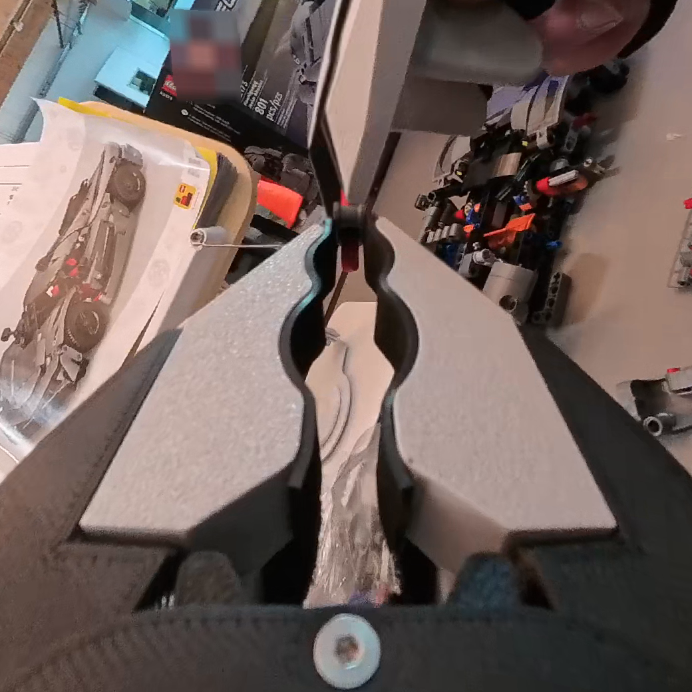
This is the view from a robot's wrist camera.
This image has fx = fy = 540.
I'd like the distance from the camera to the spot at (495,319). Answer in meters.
~0.096 meters.
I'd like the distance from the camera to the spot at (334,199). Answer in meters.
~0.149 meters.
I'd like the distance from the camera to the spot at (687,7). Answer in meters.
~0.284 meters.
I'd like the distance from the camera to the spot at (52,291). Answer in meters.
~0.407 meters.
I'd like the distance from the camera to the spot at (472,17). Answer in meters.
~0.143 meters.
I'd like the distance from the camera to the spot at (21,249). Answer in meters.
~0.428 meters.
